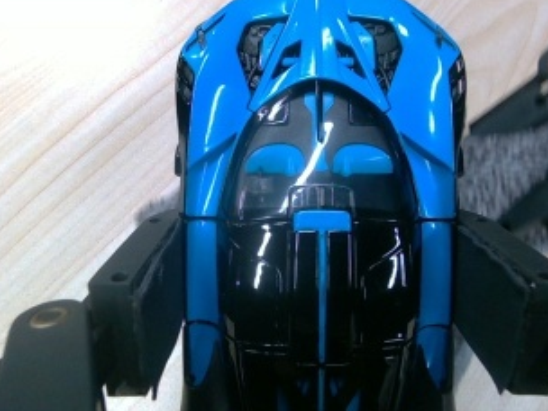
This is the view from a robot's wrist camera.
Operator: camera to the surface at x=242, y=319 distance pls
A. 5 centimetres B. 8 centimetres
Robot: B.
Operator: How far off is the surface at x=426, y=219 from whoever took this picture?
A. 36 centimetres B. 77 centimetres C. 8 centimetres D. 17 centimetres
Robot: C.
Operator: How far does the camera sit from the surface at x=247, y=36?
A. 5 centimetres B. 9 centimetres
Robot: B.
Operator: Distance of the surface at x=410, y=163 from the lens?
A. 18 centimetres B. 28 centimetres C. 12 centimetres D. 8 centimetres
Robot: D.
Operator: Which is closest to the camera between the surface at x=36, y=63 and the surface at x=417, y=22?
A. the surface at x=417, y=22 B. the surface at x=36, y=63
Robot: A.
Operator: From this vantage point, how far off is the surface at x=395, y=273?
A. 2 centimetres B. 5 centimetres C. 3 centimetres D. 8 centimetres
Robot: D.
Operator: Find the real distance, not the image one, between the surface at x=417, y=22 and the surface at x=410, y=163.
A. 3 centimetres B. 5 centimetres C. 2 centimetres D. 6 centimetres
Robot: A.
